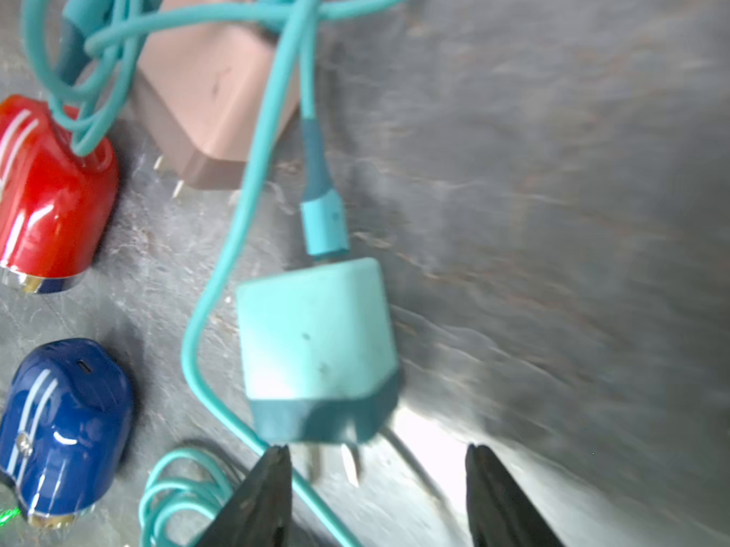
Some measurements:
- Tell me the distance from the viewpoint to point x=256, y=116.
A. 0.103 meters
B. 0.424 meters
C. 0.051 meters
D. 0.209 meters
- A. 0.103 meters
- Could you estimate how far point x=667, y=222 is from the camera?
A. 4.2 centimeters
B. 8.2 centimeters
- B. 8.2 centimeters
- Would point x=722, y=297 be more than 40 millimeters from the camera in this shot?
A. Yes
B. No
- A. Yes
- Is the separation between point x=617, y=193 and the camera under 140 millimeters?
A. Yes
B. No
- A. Yes
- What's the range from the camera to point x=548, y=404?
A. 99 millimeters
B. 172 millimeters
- A. 99 millimeters
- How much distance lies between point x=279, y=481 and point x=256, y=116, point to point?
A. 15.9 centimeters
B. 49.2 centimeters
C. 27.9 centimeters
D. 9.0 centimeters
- D. 9.0 centimeters
